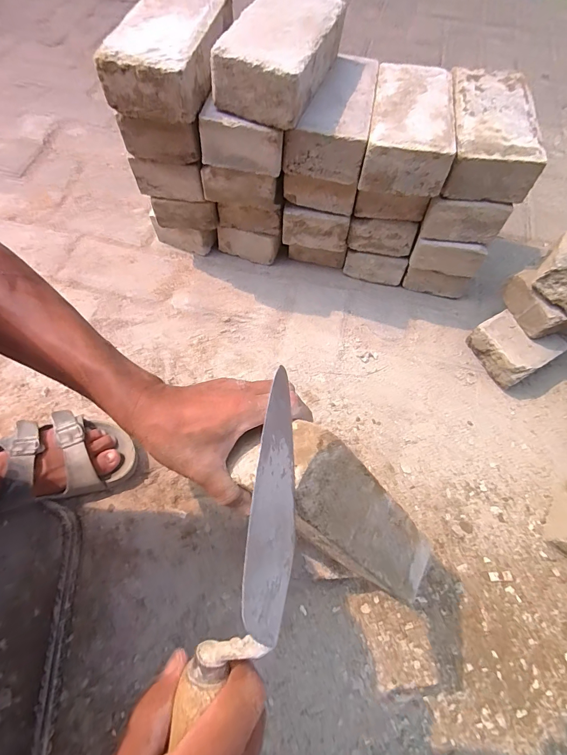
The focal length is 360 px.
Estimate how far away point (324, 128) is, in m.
0.47
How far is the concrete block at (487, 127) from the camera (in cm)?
49.9
